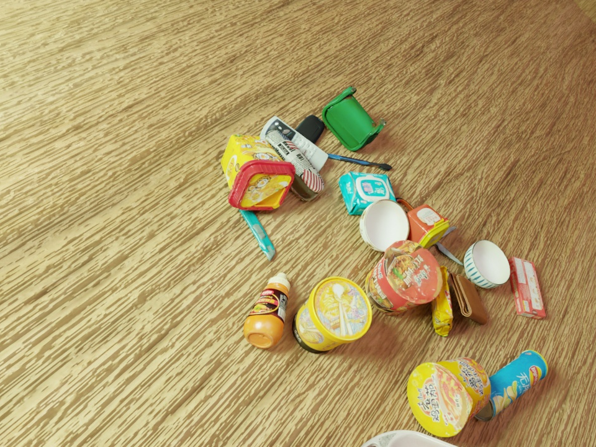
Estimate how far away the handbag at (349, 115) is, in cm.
131.6
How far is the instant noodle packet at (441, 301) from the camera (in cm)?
120.4
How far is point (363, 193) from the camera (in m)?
1.25
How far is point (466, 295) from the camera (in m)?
1.24
